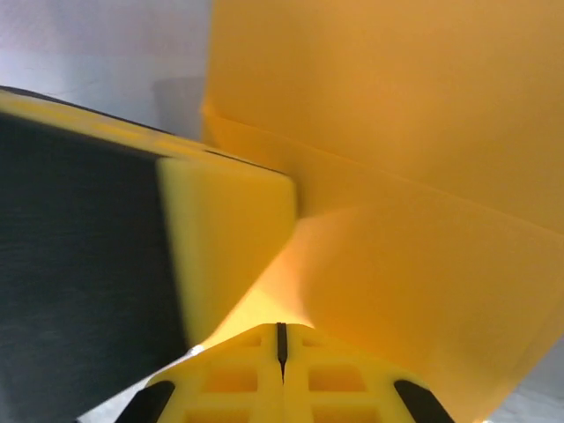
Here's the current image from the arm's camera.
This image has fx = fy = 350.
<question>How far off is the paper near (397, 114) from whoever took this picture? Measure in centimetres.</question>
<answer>about 6.9 cm</answer>
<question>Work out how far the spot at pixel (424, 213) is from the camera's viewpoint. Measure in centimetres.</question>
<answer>about 7.2 cm</answer>
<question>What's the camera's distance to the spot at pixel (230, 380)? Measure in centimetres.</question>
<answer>about 7.1 cm</answer>
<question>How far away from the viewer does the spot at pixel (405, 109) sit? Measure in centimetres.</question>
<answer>about 6.8 cm</answer>
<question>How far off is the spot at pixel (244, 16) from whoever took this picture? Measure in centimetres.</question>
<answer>about 8.0 cm</answer>
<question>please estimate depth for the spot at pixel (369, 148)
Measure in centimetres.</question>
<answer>about 7.4 cm</answer>
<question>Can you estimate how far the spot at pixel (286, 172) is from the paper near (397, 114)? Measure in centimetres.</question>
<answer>about 3.1 cm</answer>
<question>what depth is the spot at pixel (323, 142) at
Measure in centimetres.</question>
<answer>about 8.0 cm</answer>
